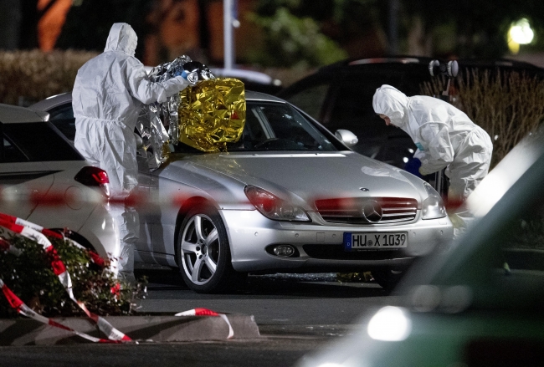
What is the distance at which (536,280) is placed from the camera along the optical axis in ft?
21.0

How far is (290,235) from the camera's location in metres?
17.8

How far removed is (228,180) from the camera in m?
18.1

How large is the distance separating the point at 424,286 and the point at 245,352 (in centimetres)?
701

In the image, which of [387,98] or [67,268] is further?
[387,98]

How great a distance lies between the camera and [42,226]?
1584 centimetres

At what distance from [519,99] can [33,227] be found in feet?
38.0

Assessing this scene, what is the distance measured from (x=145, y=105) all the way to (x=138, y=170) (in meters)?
0.70

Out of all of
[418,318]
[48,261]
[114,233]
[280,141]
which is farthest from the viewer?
[280,141]

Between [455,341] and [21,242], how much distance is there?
26.8ft

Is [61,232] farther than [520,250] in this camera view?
Yes

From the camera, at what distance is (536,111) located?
25.6 metres

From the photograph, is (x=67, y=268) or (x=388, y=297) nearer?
(x=67, y=268)

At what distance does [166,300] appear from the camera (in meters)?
18.0

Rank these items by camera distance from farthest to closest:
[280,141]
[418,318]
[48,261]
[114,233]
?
1. [280,141]
2. [114,233]
3. [48,261]
4. [418,318]

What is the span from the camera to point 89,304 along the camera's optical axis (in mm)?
14078

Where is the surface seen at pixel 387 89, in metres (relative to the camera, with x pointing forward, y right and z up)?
(21.03, 0.91, 0.74)

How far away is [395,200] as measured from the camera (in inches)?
722

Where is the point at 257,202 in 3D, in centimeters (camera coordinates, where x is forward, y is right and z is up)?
(1787, -10, -13)

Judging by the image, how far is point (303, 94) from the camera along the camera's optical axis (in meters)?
28.4

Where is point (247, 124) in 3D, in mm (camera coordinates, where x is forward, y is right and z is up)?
(20719, -192, 456)

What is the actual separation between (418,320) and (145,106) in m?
12.8

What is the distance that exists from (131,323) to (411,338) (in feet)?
25.4
